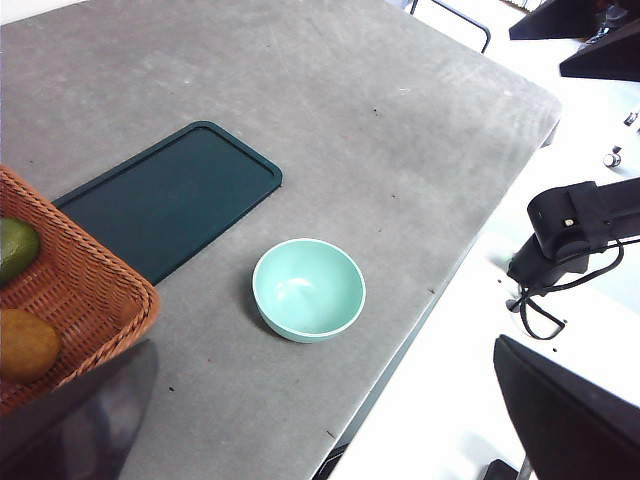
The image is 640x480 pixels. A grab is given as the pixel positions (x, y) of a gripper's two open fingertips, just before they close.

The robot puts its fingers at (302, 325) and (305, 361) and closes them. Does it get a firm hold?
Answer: Yes

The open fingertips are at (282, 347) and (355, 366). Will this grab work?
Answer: No

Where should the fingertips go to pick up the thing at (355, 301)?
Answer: [[300, 295], [366, 317]]

